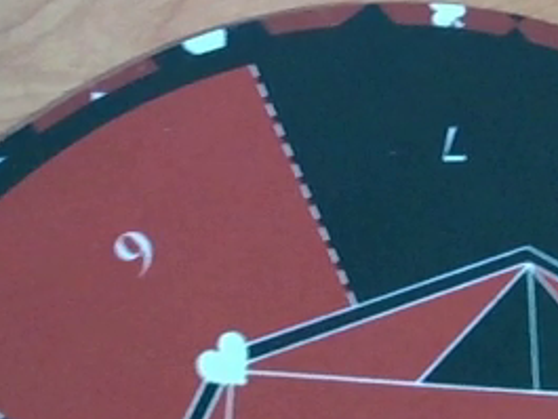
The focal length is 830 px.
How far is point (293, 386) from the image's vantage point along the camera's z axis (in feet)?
0.85

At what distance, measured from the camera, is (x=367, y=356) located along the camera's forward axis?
0.27 metres

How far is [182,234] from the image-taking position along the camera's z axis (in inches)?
10.29

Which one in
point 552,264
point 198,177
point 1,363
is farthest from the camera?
point 552,264

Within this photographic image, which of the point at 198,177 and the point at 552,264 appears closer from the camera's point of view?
the point at 198,177

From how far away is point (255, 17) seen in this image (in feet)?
0.95

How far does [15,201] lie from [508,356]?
0.17m

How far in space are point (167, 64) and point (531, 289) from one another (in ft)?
0.48

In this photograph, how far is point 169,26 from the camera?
0.923ft

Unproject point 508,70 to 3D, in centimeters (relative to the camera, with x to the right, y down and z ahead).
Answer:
(8.8, -5.3, 31.0)

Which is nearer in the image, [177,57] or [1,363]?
[1,363]

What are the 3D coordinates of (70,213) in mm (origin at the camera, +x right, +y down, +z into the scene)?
(-64, 1, 254)

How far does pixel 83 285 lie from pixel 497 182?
0.15 m

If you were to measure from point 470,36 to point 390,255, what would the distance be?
9.4 centimetres

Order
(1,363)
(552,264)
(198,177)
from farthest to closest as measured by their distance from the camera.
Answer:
(552,264), (198,177), (1,363)

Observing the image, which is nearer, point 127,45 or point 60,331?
point 60,331

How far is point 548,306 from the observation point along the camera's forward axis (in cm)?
28.7

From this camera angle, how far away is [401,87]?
0.30 meters

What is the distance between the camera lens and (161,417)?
0.25 m

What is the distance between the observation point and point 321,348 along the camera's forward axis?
0.26 m

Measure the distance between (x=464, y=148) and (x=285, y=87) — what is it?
6.9cm

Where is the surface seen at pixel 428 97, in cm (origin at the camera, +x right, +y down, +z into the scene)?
(5.5, -4.1, 29.8)

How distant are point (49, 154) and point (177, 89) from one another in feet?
0.15
